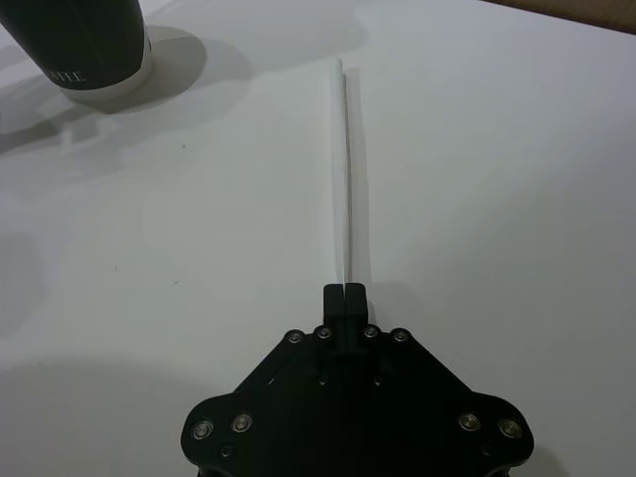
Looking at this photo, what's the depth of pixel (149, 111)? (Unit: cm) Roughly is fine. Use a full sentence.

The picture puts pixel (149, 111) at a depth of 24 cm.

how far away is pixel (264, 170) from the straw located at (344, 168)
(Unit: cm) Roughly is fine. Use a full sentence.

A string stretched from the straw located at (344, 168) to pixel (264, 170) would measure 5 cm.

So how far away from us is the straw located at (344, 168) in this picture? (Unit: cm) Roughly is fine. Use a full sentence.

The straw located at (344, 168) sits 22 cm from the camera.

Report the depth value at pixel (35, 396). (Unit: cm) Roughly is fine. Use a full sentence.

Pixel (35, 396) sits 16 cm from the camera.

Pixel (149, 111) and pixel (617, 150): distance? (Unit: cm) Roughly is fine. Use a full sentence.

distance from pixel (149, 111) to pixel (617, 150) is roughly 29 cm

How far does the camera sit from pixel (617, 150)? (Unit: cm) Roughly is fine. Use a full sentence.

The depth at pixel (617, 150) is 24 cm.

